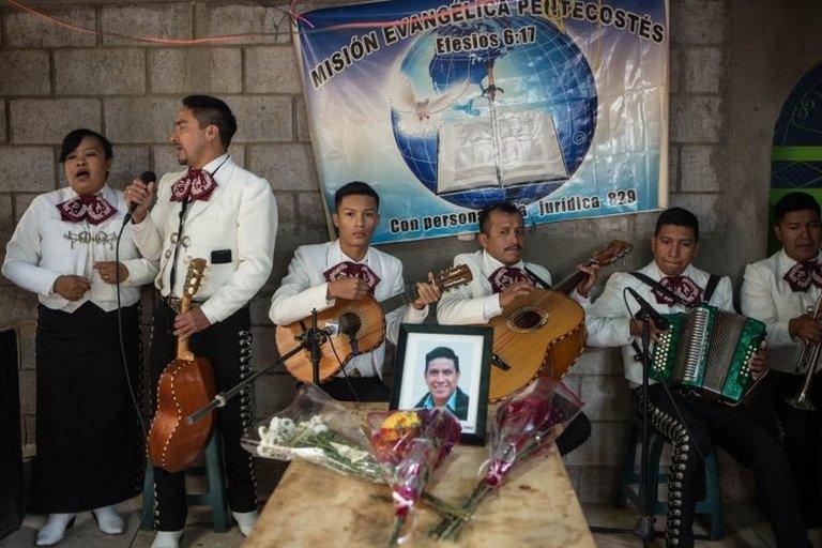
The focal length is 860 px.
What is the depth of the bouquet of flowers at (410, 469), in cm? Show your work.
Edges: (460, 425), (388, 544)
Real size ≈ 33.7 cm
Size in the image = sqrt((460 - 388)^2 + (544 - 425)^2) = 139 px
Depth = focal length * real size / size in the image = 860 * 33.7 / 139 = 208.5 cm
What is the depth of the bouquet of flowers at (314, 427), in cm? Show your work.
Edges: (242, 440), (384, 471)
Real size ≈ 37.6 cm
Size in the image = sqrt((384 - 242)^2 + (471 - 440)^2) = 145 px
Depth = focal length * real size / size in the image = 860 * 37.6 / 145 = 223.0 cm
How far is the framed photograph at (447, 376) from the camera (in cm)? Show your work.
Edges: (462, 326), (463, 442)
Real size ≈ 33.4 cm
Size in the image = sqrt((463 - 462)^2 + (442 - 326)^2) = 116 px
Depth = focal length * real size / size in the image = 860 * 33.4 / 116 = 247.6 cm
